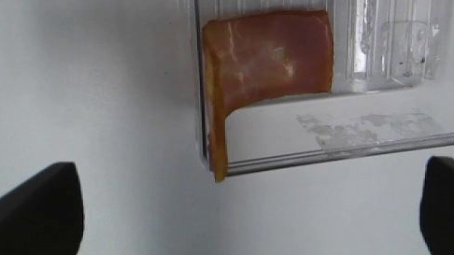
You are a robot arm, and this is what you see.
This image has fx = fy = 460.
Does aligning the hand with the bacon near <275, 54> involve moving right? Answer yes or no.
Yes
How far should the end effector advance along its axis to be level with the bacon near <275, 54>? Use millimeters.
~102 mm
